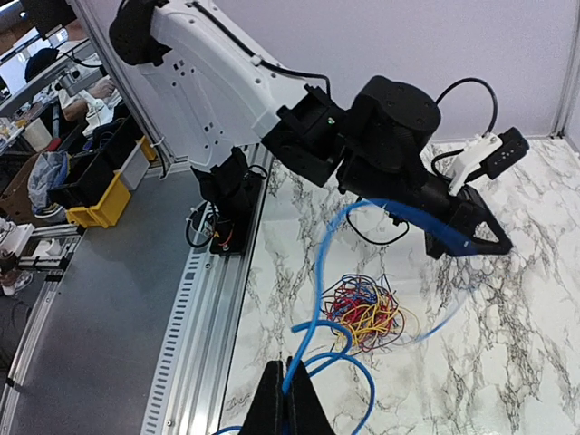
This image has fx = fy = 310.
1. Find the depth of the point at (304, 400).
That's 69 millimetres.
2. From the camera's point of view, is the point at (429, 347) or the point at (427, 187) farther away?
I'd go with the point at (429, 347).
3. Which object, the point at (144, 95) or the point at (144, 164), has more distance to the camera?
The point at (144, 164) is farther.
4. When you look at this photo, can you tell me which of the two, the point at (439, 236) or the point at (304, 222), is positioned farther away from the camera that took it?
The point at (304, 222) lies farther out.
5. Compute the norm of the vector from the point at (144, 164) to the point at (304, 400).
Estimated: 849 millimetres.
